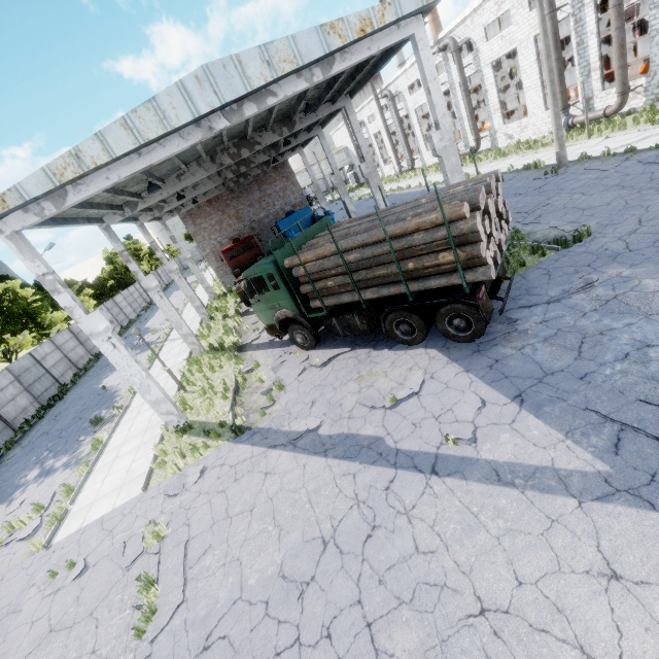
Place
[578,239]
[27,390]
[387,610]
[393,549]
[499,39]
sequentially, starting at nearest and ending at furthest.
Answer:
[387,610] < [393,549] < [578,239] < [27,390] < [499,39]

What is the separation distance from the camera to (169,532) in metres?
7.77

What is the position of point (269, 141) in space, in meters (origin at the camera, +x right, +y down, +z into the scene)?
(-2.91, -9.08, 15.93)

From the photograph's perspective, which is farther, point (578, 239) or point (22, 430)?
point (22, 430)

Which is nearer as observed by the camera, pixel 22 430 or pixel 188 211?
pixel 22 430

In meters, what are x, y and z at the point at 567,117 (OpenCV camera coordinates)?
(17.33, -15.38, 23.95)

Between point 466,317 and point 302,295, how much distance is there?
202 inches

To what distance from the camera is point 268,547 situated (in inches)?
247

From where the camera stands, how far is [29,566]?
9023 millimetres

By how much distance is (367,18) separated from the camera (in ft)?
29.9

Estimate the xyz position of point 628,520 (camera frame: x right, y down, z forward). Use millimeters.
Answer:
(3894, 2486, 4289)

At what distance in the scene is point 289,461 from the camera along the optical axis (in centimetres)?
800

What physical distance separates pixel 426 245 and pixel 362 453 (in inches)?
196

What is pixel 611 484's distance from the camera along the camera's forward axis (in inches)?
185

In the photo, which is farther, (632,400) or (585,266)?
(585,266)

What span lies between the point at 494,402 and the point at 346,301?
481 cm

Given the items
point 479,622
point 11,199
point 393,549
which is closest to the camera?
point 479,622

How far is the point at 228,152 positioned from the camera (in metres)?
15.6

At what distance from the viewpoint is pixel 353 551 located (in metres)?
5.51

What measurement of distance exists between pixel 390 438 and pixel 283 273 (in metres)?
5.96

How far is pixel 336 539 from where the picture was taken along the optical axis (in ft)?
19.1

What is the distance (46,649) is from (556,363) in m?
11.8

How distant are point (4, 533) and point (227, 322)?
12919 millimetres
